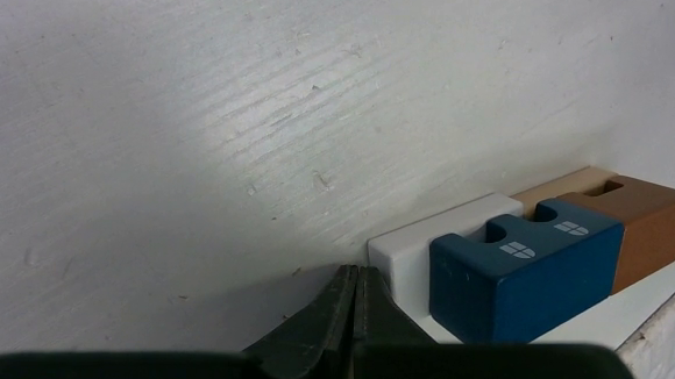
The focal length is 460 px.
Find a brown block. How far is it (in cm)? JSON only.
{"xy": [653, 211], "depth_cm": 16.7}
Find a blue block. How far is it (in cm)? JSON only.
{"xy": [507, 288], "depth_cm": 13.1}
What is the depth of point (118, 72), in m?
0.102
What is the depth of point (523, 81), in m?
0.171
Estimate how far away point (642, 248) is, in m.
0.170
